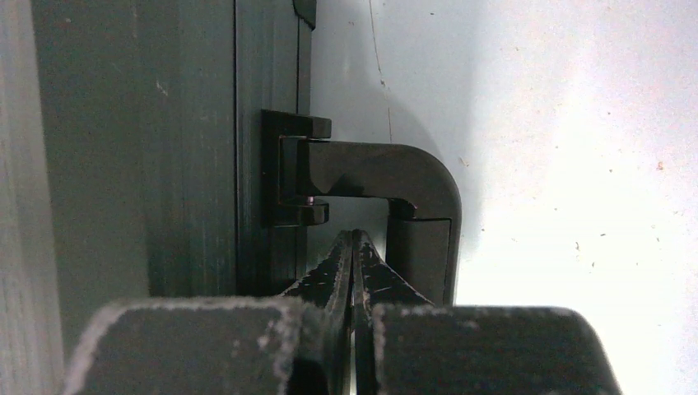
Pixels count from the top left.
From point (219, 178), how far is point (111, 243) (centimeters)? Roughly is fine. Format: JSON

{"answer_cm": 3}

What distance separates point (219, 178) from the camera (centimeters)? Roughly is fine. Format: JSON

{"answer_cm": 9}

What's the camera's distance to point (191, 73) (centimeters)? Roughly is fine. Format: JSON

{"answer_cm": 8}

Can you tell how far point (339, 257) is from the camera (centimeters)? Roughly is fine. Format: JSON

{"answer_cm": 11}

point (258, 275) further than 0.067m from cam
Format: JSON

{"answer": true}

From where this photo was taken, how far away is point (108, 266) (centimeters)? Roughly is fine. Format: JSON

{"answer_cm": 7}

